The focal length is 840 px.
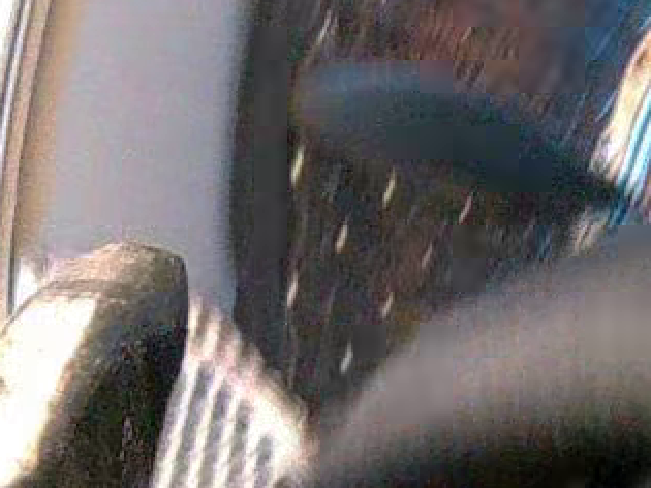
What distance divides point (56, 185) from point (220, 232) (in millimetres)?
70

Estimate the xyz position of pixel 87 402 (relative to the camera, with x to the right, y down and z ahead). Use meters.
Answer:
(-0.019, 0.013, 0.067)

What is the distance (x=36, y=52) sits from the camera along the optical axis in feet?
0.731

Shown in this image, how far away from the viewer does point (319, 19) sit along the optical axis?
355 millimetres

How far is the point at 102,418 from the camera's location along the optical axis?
0.069m

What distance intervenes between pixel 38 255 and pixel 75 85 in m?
0.049

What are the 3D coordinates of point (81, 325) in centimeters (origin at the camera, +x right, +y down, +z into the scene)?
(-2.2, 0.7, 7.4)

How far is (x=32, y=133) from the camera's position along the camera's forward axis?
0.225 metres

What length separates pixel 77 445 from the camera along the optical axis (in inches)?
2.55

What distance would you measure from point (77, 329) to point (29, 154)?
16.7 cm

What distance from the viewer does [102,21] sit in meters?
0.237

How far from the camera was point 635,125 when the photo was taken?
0.567 metres

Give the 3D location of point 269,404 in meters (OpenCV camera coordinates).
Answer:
(-0.014, 0.040, 0.209)

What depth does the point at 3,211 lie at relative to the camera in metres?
0.220

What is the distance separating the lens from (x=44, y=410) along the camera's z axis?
2.52 inches
